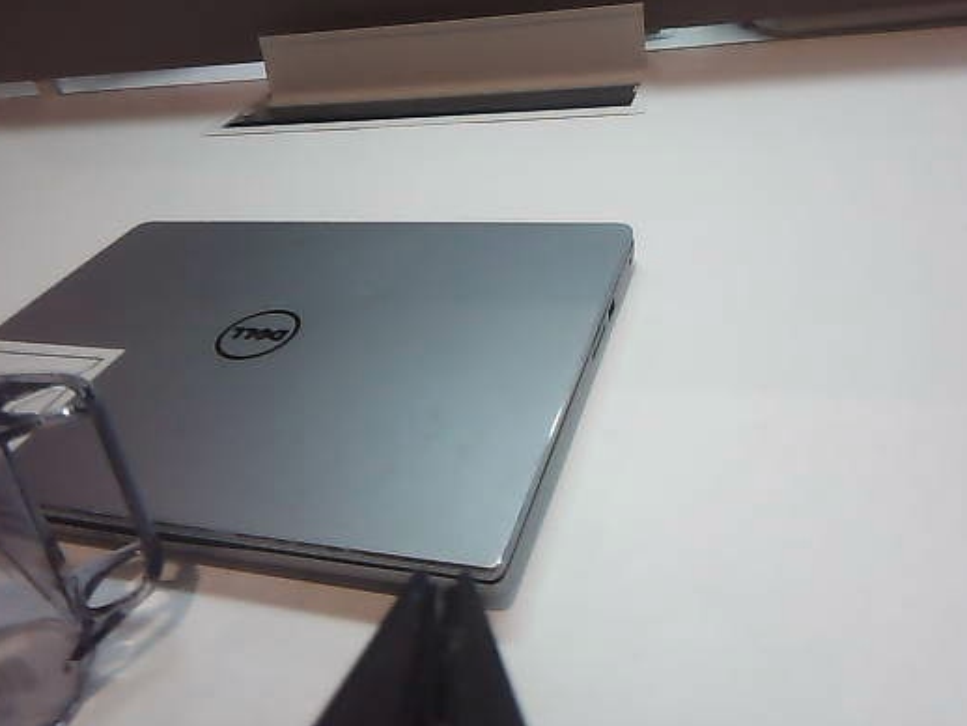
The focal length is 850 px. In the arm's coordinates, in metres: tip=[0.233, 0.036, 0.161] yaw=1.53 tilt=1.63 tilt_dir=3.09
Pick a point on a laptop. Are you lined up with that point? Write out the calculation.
Laptop: pixel (346, 402)
Spot straight below the gripper: below the picture
Gap right in the picture ≈ -0.086 m
Gap up in the picture ≈ 0.218 m
Picture right, in the arm's axes = (cos(yaw), sin(yaw)) = (cos(1.53), sin(1.53)) = (0.041, 0.999)
Picture up, in the arm's axes = (-sin(yaw), cos(yaw)) = (-0.999, 0.041)
Move = gap right · picture right + gap up · picture up = -0.086 · (0.041, 0.999) + 0.218 · (-0.999, 0.041) = (-0.221, -0.077) m
Goal = tip + move = (0.233, 0.036) + (-0.221, -0.077) = (0.012, -0.041) m
Distance to move = √((-0.221)² + (-0.077)²) = 0.234 m
Lined up (within 0.02 m)? 0.234 ≥ 0.02, so no
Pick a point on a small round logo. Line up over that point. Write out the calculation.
Small round logo: pixel (258, 335)
Spot straight below the gripper: below the picture
Gap right in the picture ≈ -0.140 m
Gap up in the picture ≈ 0.278 m
Picture right, in the arm's axes = (cos(yaw), sin(yaw)) = (cos(1.53), sin(1.53)) = (0.041, 0.999)
Picture up, in the arm's axes = (-sin(yaw), cos(yaw)) = (-0.999, 0.041)
Move = gap right · picture right + gap up · picture up = -0.140 · (0.041, 0.999) + 0.278 · (-0.999, 0.041) = (-0.283, -0.128) m
Goal = tip + move = (0.233, 0.036) + (-0.283, -0.128) = (-0.050, -0.092) m
Distance to move = √((-0.283)² + (-0.128)²) = 0.311 m
Already lined up (within 0.02 m)? 0.311 ≥ 0.02, so no
